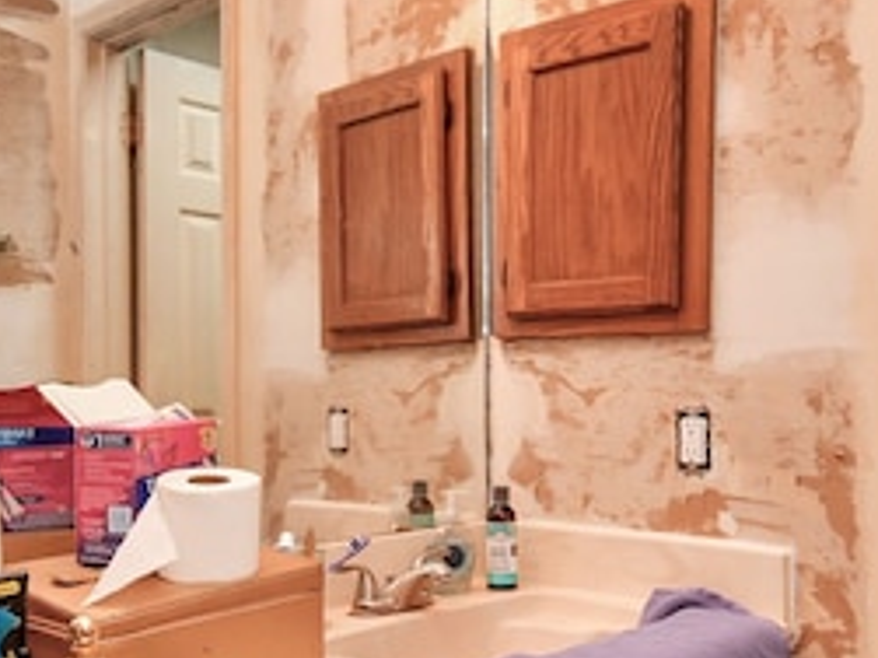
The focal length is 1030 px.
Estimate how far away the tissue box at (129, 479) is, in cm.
116.0
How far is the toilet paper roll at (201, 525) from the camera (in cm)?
108.6
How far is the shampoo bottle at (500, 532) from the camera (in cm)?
171.5
